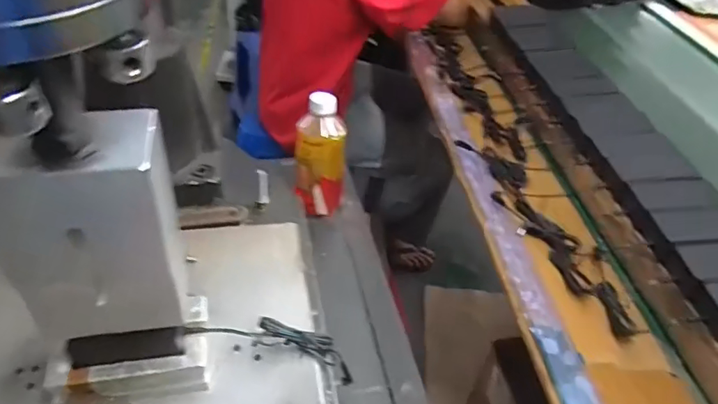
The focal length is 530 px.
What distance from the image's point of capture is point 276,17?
1.076m

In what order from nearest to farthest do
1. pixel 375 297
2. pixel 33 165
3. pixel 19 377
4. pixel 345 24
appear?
1. pixel 33 165
2. pixel 19 377
3. pixel 375 297
4. pixel 345 24

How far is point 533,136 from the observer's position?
81.3 cm

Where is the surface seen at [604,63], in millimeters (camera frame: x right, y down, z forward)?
(478, -269, 1051)

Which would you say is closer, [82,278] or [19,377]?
[82,278]

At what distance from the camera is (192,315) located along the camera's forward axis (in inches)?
19.01

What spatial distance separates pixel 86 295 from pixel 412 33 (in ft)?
2.790

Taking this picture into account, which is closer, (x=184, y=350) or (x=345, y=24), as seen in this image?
(x=184, y=350)

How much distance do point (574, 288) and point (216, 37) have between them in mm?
2039

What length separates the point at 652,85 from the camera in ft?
3.277

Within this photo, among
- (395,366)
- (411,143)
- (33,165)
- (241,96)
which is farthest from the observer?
(241,96)

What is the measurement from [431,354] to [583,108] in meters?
0.870

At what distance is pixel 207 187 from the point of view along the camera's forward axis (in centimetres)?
66.4

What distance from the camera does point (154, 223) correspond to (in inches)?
13.66

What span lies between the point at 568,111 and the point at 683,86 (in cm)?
55.6

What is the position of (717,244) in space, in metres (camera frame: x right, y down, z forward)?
(0.365, 0.044, 0.553)

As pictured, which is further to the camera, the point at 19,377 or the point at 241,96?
the point at 241,96

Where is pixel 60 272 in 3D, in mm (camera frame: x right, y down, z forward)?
(-211, 50, 362)

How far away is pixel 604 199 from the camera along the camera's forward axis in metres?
0.662

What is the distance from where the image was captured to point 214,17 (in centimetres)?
234.5

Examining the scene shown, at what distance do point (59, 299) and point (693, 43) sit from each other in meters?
1.291

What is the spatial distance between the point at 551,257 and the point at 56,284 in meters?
0.526

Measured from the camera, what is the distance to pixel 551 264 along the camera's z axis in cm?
63.6
